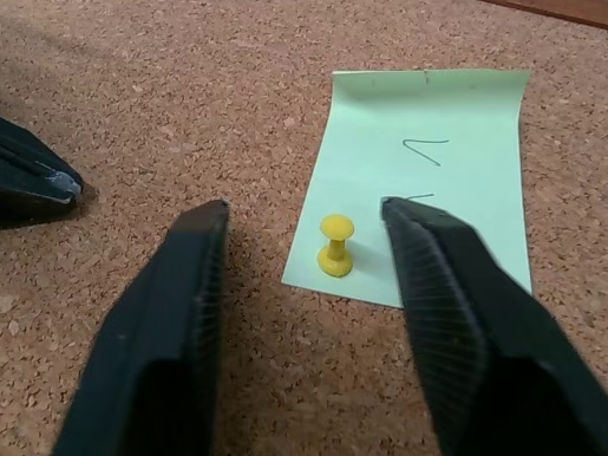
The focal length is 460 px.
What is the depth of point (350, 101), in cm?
14.0
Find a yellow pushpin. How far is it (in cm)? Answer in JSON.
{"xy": [334, 260], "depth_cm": 10.1}
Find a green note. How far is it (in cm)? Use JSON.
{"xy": [426, 136], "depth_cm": 12.7}
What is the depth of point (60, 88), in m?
0.156
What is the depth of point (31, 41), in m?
0.179
